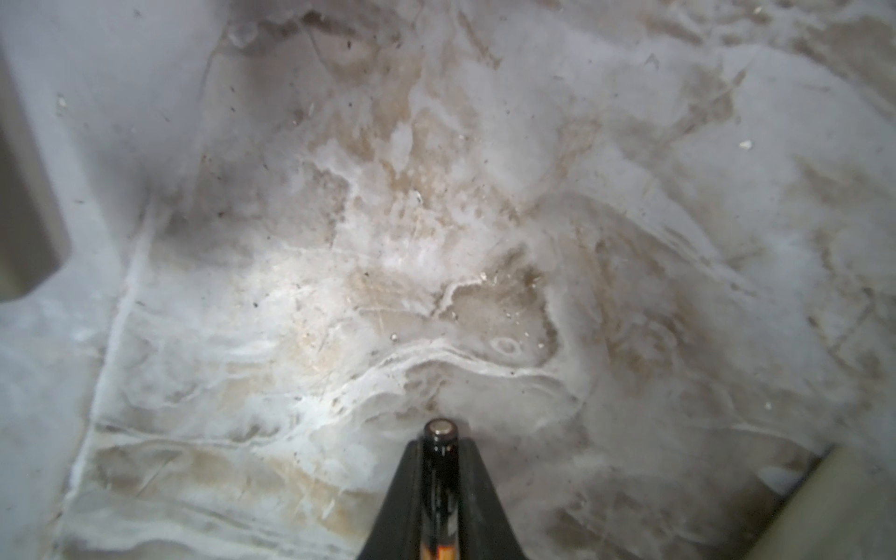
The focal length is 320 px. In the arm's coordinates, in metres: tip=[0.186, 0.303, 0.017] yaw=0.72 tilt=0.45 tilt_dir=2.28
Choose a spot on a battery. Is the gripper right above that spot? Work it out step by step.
Battery: pixel (439, 484)
Spot straight below the gripper: (437, 456)
Error right in the image ≈ 0.000 m
Error up in the image ≈ -0.004 m
Image right, in the arm's axes = (cos(yaw), sin(yaw)) = (cos(0.72), sin(0.72)) = (0.752, 0.659)
Image up, in the arm's axes = (-sin(yaw), cos(yaw)) = (-0.659, 0.752)
Move = error right × image right + error up × image up = 0.000 × (0.752, 0.659) + (-0.004) × (-0.659, 0.752) = (0.003, -0.003) m
New position = tip + move = (0.186, 0.303) + (0.003, -0.003) = (0.189, 0.300) m
Distance to move = √(0.003² + (-0.003)²) = 0.004 m
Lined up (within 0.02 m)? 0.004 < 0.02, so yes
